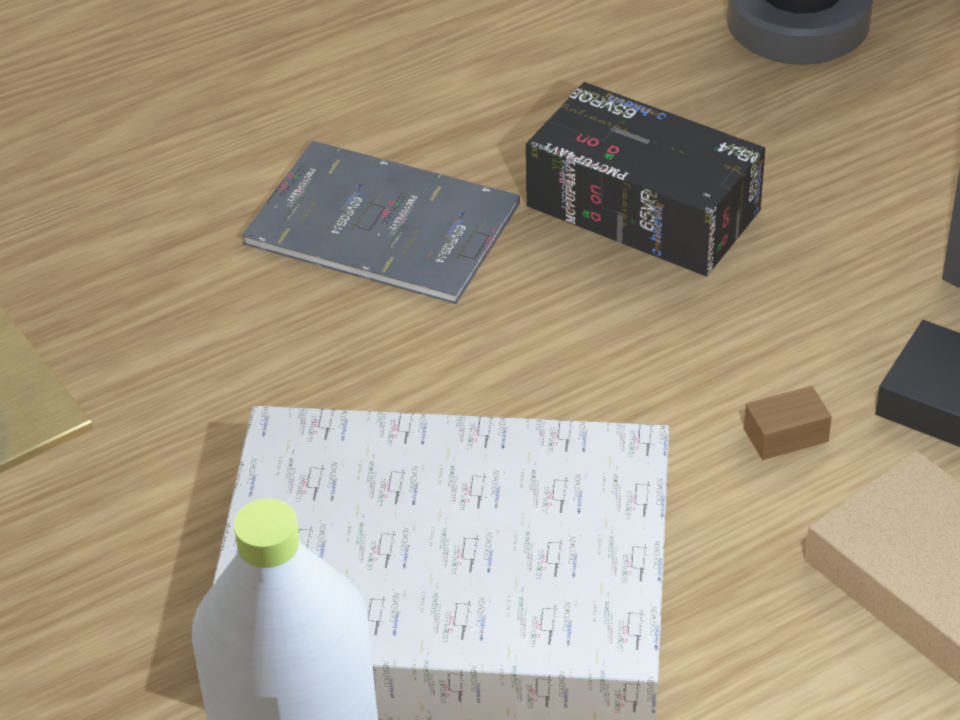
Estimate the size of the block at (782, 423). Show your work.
Physical span ≈ 5.6 cm
Opposite edges: (747, 433), (828, 411)
Apparent span = √((828 − 747)² + (433 − 411)²) = 84 px
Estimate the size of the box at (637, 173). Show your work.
Physical span ≈ 17.3 cm
Opposite edges: (534, 134), (753, 218)
Apparent span = √((753 − 534)² + (218 − 134)²) = 235 px
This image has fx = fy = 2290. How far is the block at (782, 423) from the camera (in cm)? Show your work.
Depth = focal length × physical span ÷ apparent span = 2290 × 5.6 ÷ 84 = 152.7 cm
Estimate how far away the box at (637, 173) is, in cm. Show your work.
Depth = focal length × physical span ÷ apparent span = 2290 × 17.3 ÷ 235 = 168.6 cm
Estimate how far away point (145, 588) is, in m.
1.461
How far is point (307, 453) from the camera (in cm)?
146.6
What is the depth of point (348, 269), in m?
1.663
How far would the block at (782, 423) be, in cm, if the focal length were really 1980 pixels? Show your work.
Depth = focal length × physical span ÷ apparent span = 1980 × 5.6 ÷ 84 = 132.0 cm
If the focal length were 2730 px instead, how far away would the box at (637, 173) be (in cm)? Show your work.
Depth = focal length × physical span ÷ apparent span = 2730 × 17.3 ÷ 235 = 201.0 cm
